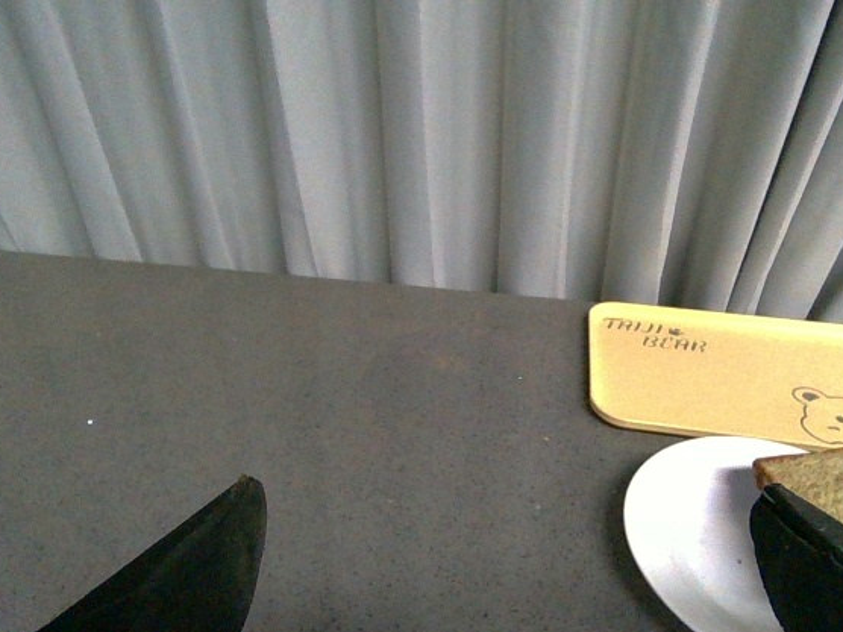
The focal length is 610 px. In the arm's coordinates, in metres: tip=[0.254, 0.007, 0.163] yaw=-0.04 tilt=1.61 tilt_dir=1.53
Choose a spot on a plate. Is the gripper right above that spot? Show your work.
Plate: pixel (690, 496)
Where the gripper would land: below the picture
Error right in the picture ≈ 0.168 m
Error up in the picture ≈ 0.253 m
Picture right, in the arm's axes = (cos(yaw), sin(yaw)) = (cos(-0.04), sin(-0.04)) = (0.999, -0.040)
Picture up, in the arm's axes = (-sin(yaw), cos(yaw)) = (0.040, 0.999)
Move = error right * picture right + error up * picture up = 0.168 * (0.999, -0.040) + 0.253 * (0.040, 0.999) = (0.178, 0.246) m
New position = tip + move = (0.254, 0.007) + (0.178, 0.246) = (0.432, 0.253) m
Length of the move = sqrt(0.178^2 + 0.246^2) = 0.304 m
Lined up (within 0.02 m)? 0.304 >= 0.02, so no
